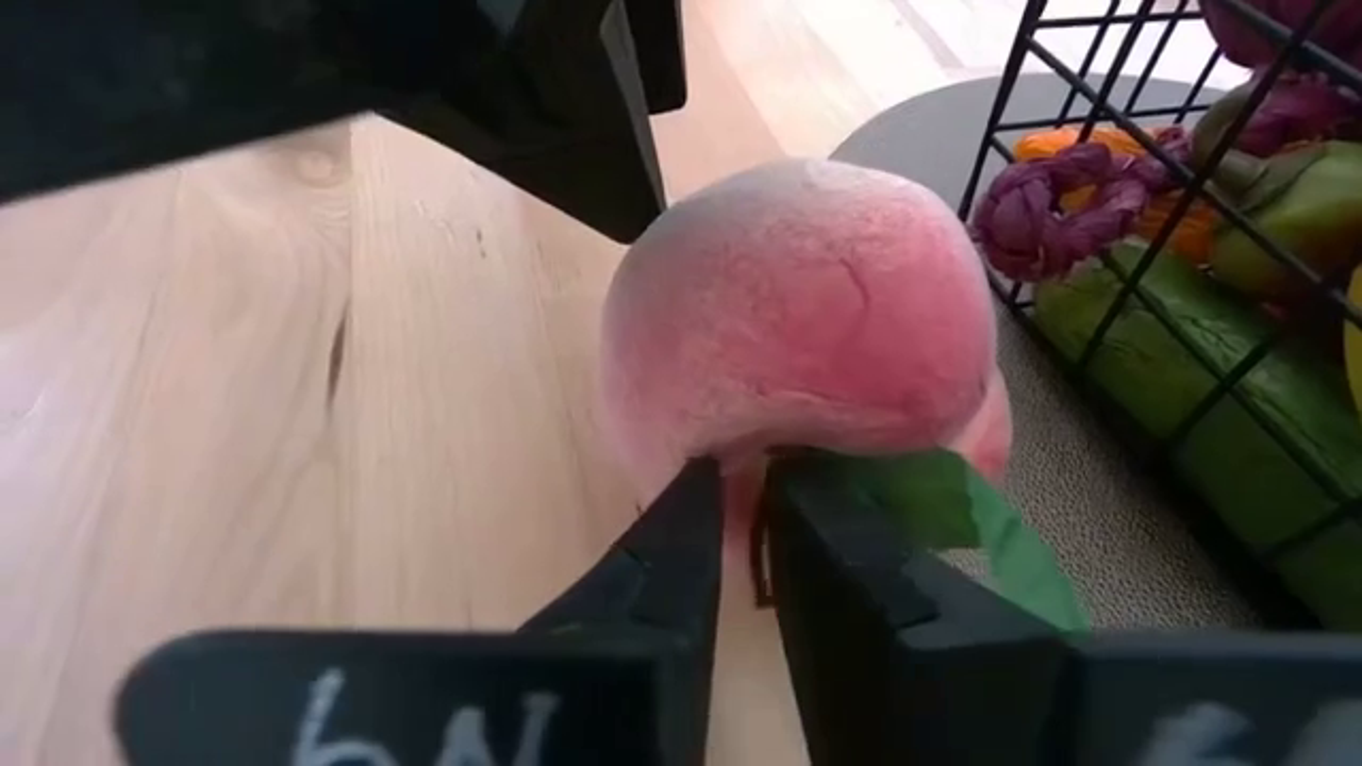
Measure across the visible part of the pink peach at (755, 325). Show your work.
Physical size ≈ 5.6 cm
Endpoints: (601, 334), (995, 313)
Apparent size = √((995 − 601)² + (334 − 313)²) = 395 px
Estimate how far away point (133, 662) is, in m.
0.117
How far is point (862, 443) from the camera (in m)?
0.090
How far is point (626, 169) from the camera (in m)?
0.106
